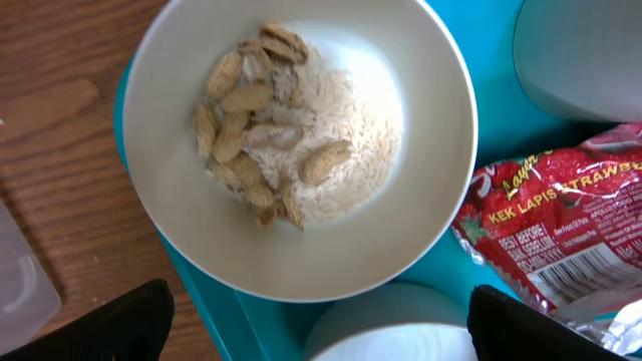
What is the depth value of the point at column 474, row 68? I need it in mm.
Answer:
about 146 mm
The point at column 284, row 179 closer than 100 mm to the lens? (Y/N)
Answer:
N
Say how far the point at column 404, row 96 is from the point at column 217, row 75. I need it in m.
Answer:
about 0.079 m
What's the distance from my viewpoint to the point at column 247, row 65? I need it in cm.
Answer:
about 13.5 cm
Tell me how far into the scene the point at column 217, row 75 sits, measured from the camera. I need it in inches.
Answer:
about 5.2 in
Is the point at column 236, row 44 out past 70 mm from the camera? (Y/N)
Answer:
Y
